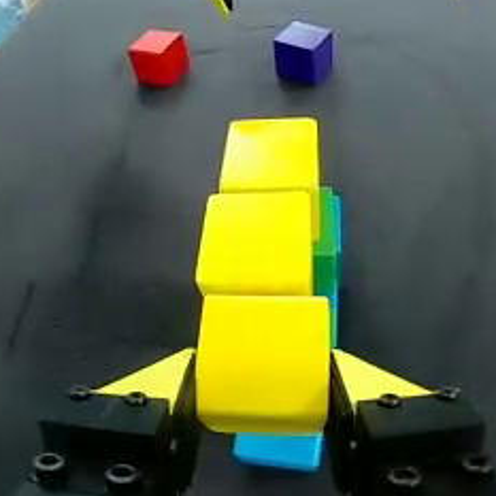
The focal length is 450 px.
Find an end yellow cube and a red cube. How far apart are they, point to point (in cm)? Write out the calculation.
End yellow cube: at (271, 154), depth ≈ 14.3 cm
Red cube: at (158, 54), depth ≈ 29.9 cm
Difference across the image ≈ 11.1 cm
Depth difference = 29.9 - 14.3 = 15.6 cm
Straight-line distance = sqrt(difference across the image^2 + depth difference^2) = sqrt(11.1^2 + 15.6^2) = 19.1 cm
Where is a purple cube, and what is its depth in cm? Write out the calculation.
Pixel: (305, 47)
Edge pixels: (275, 53), (333, 53)
Span in pixels = 333 - 275 = 58 px
Actual span ≈ 3.9 cm
Distance from the camera = focal length * actual span / span in pixels = 450 * 3.9 / 58 = 30.3 cm
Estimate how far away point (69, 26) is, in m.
0.414
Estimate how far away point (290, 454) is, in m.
0.136
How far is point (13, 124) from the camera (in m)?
0.318
